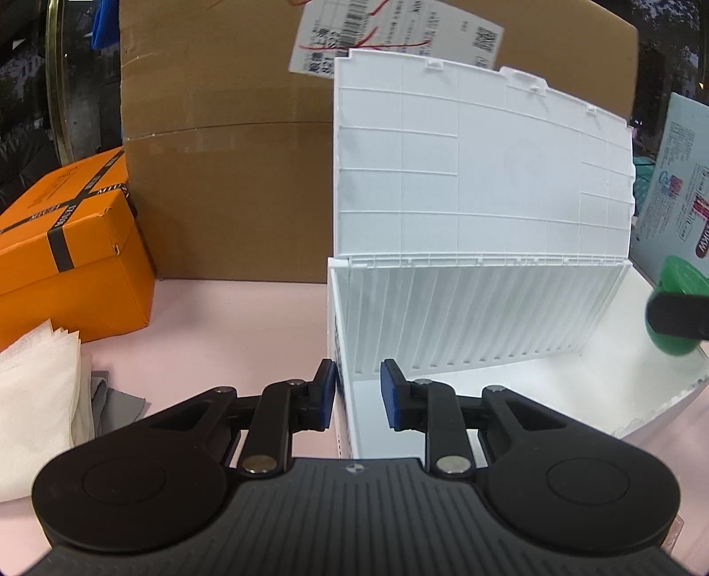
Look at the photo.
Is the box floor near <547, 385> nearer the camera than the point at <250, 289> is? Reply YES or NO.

YES

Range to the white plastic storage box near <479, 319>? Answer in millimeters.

~190 mm

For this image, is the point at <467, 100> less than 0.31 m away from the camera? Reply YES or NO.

YES

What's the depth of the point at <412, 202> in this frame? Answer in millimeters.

~153 mm

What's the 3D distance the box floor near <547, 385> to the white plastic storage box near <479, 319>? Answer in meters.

~0.083 m

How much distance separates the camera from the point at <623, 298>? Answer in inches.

~7.1 in

